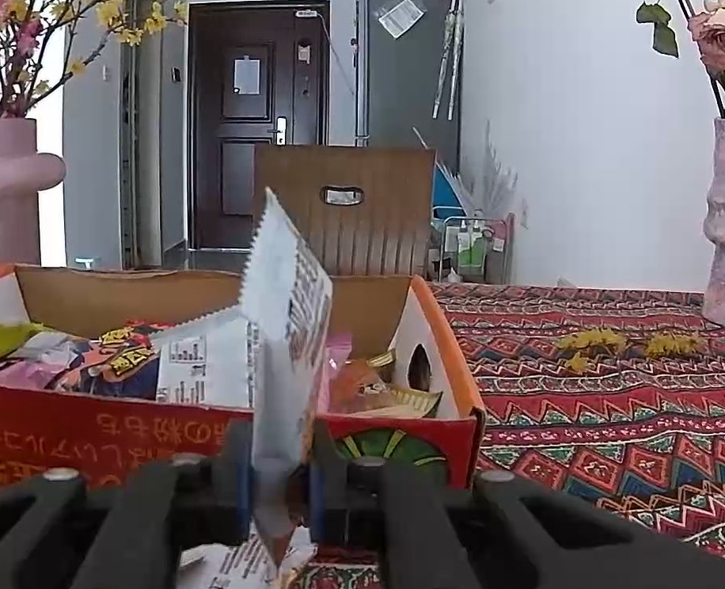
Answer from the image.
(1) Which is closer: the box near [39, 437], the white snack packet near [288, 350]? Return JSON.
Solution: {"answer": "white snack packet"}
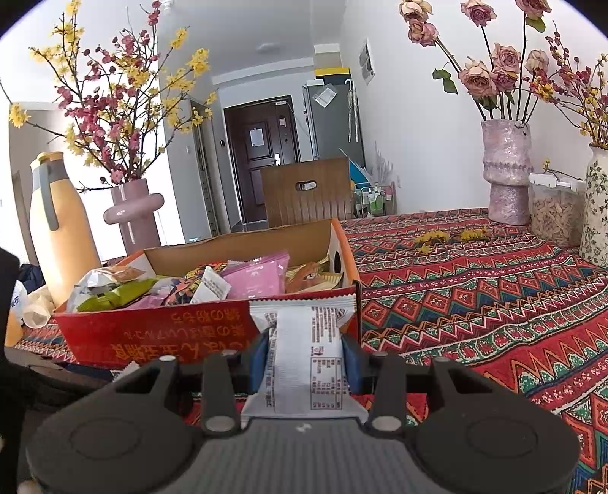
(2) Which is closer: the spot at [199, 84], the brown chair near [307, 193]? Return JSON.
Solution: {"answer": "brown chair near [307, 193]"}
